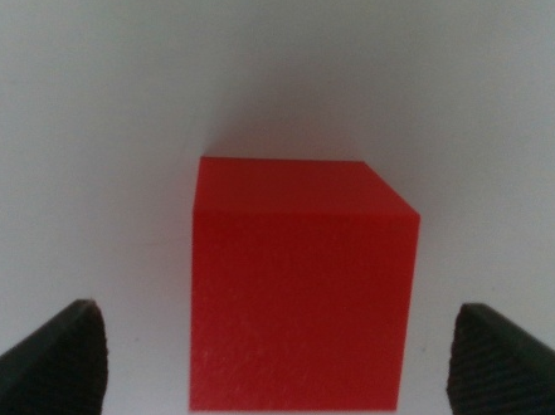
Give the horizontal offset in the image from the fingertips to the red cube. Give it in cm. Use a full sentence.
To be in line with the red cube, the fingertips should slide 0.5cm right.
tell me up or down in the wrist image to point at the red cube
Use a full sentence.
From the wrist cam's viewpoint, getting the tool on the red cube means going up.
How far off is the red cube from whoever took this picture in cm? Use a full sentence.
Along the camera's viewing axis, the red cube is 11.8cm out.
